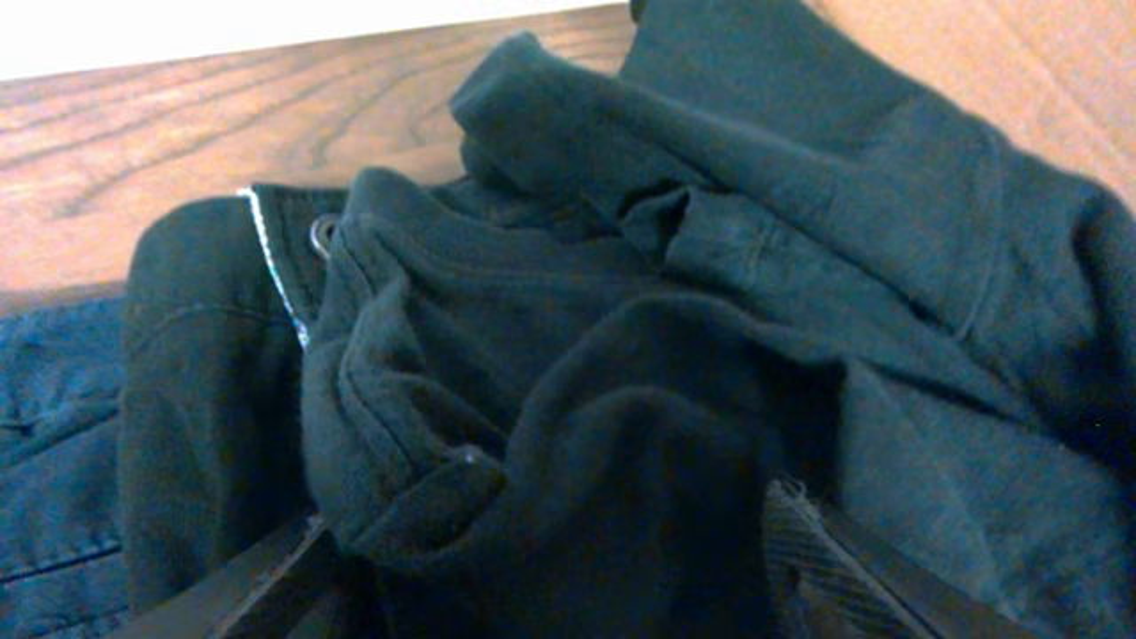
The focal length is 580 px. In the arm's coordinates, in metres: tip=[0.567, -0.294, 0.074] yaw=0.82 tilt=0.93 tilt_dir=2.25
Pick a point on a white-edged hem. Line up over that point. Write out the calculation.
White-edged hem: pixel (276, 265)
Going straight down, the gripper lands at: (561, 528)
Offset right in the image ≈ -0.058 m
Offset up in the image ≈ 0.049 m
Image right, in the arm's axes = (cos(yaw), sin(yaw)) = (cos(0.82), sin(0.82)) = (0.682, 0.731)
Image up, in the arm's axes = (-sin(yaw), cos(yaw)) = (-0.731, 0.682)
Move = offset right × image right + offset up × image up = -0.058 × (0.682, 0.731) + 0.049 × (-0.731, 0.682) = (-0.075, -0.009) m
Goal = tip + move = (0.567, -0.294) + (-0.075, -0.009) = (0.492, -0.303) m
Length of the move = √((-0.075)² + (-0.009)²) = 0.076 m
Already lined up (within 0.02 m)? 0.076 ≥ 0.02, so no
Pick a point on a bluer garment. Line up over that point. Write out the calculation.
Bluer garment: pixel (54, 444)
Going straight down, the gripper lands at: (561, 528)
Offset right in the image ≈ -0.103 m
Offset up in the image ≈ 0.018 m
Image right, in the arm's axes = (cos(yaw), sin(yaw)) = (cos(0.82), sin(0.82)) = (0.682, 0.731)
Image up, in the arm's axes = (-sin(yaw), cos(yaw)) = (-0.731, 0.682)
Move = offset right × image right + offset up × image up = -0.103 × (0.682, 0.731) + 0.018 × (-0.731, 0.682) = (-0.083, -0.063) m
Goal = tip + move = (0.567, -0.294) + (-0.083, -0.063) = (0.484, -0.357) m
Length of the move = √((-0.083)² + (-0.063)²) = 0.104 m
Already lined up (within 0.02 m)? 0.104 ≥ 0.02, so no
